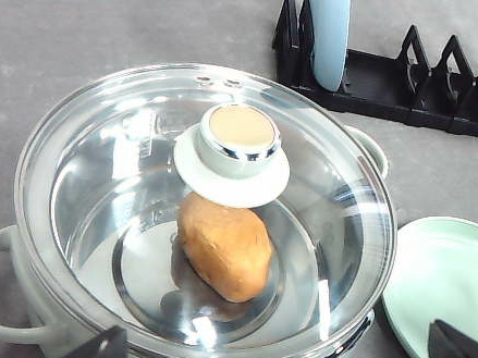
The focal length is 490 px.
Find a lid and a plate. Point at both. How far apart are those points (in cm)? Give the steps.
Lid: at (102, 185), depth: about 36.7 cm
Plate: at (458, 272), depth: about 53.4 cm
Offset across the image: about 33.3 cm
Depth offset = 53.4 - 36.7 = 16.7 cm
Straight-line distance = sqrt(offset across the image^2 + depth offset^2) = sqrt(33.3^2 + 16.7^2) = 37.3 cm
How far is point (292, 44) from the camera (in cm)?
58.5
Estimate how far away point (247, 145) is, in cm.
27.8
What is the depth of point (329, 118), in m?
0.392
